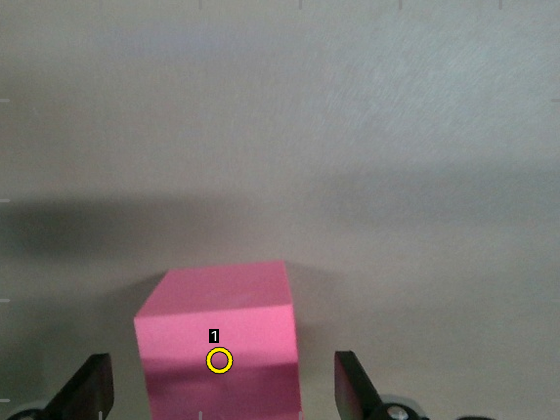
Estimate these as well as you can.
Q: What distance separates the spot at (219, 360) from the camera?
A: ~136 mm.
